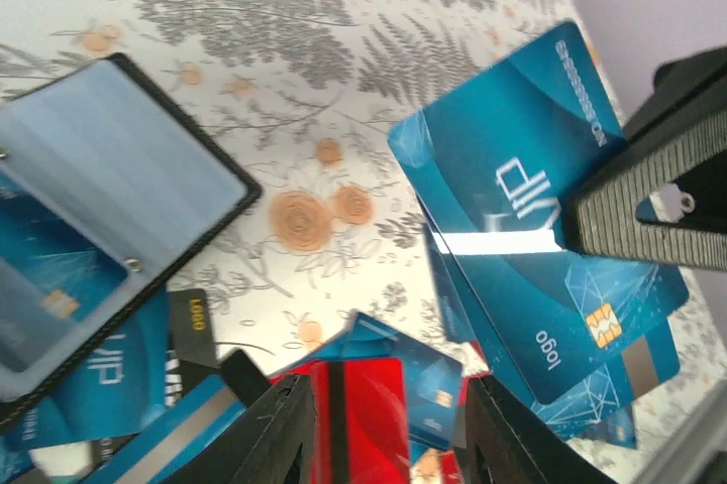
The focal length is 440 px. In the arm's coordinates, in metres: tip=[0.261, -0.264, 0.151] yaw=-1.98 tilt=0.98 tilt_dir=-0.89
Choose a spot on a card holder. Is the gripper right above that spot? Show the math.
Card holder: pixel (100, 189)
Where the gripper would land: (224, 411)
Error right in the picture ≈ -0.070 m
Error up in the picture ≈ 0.094 m
Picture right, in the arm's axes = (cos(yaw), sin(yaw)) = (cos(-1.98), sin(-1.98)) = (-0.398, -0.917)
Picture up, in the arm's axes = (-sin(yaw), cos(yaw)) = (0.917, -0.398)
Move = error right × picture right + error up × picture up = -0.070 × (-0.398, -0.917) + 0.094 × (0.917, -0.398) = (0.114, 0.027) m
Goal = tip + move = (0.261, -0.264) + (0.114, 0.027) = (0.375, -0.237) m
Length of the move = √(0.114² + 0.027²) = 0.117 m
Lined up (within 0.02 m)? 0.117 ≥ 0.02, so no
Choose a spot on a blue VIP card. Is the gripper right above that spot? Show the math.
Blue VIP card: pixel (511, 140)
Where the gripper would land: (224, 411)
Error right in the picture ≈ 0.018 m
Error up in the picture ≈ 0.057 m
Picture right, in the arm's axes = (cos(yaw), sin(yaw)) = (cos(-1.98), sin(-1.98)) = (-0.398, -0.917)
Picture up, in the arm's axes = (-sin(yaw), cos(yaw)) = (0.917, -0.398)
Move = error right × picture right + error up × picture up = 0.018 × (-0.398, -0.917) + 0.057 × (0.917, -0.398) = (0.045, -0.039) m
Goal = tip + move = (0.261, -0.264) + (0.045, -0.039) = (0.306, -0.303) m
Length of the move = √(0.045² + (-0.039)²) = 0.060 m
Lined up (within 0.02 m)? 0.060 ≥ 0.02, so no
